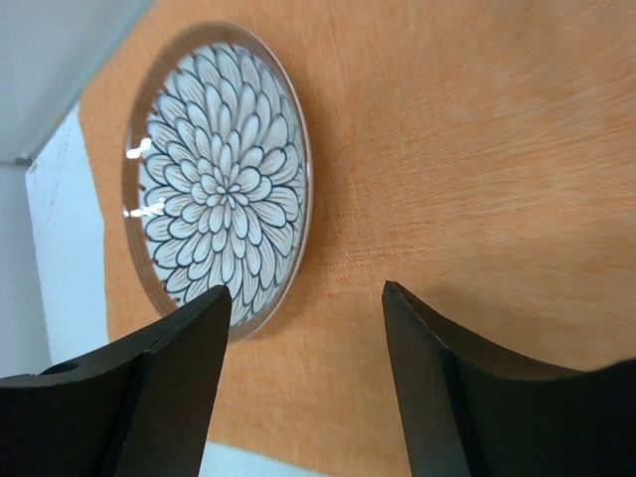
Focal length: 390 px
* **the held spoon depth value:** not in view
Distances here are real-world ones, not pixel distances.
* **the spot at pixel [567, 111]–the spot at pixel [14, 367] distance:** 80 cm
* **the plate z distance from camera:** 28 cm
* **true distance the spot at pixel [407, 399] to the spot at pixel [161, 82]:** 28 cm
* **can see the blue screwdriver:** N
